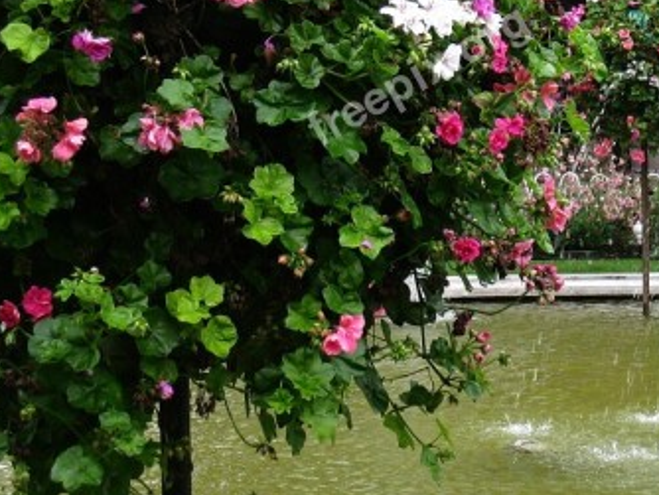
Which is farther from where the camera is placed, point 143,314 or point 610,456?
point 610,456

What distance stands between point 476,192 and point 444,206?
0.07 metres

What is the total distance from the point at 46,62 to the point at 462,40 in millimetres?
800

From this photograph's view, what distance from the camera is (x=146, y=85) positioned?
3.34 metres

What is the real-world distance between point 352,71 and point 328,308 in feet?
1.45

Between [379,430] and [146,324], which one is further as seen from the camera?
[379,430]

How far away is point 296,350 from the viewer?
3.44m

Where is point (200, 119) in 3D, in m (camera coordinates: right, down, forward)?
(-0.22, -0.22, 3.21)

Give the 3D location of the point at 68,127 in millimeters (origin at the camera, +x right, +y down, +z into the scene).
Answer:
(-444, -206, 3180)

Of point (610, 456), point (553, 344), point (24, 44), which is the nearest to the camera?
point (24, 44)

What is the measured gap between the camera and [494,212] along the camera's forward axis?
370cm

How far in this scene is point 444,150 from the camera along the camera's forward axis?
3.58m

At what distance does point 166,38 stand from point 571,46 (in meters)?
0.95

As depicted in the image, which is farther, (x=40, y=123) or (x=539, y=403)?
(x=539, y=403)

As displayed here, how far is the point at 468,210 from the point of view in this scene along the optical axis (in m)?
3.70

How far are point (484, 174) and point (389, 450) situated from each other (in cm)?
523

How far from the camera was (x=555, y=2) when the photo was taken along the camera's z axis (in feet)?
13.6

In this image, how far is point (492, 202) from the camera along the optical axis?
372cm

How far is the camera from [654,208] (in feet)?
50.9

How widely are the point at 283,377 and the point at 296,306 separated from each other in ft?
0.50

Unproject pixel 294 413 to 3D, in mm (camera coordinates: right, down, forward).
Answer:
(-62, 302, 3417)

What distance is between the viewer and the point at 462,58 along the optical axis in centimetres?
364

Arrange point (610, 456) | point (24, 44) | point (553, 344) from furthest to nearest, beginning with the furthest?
point (553, 344), point (610, 456), point (24, 44)
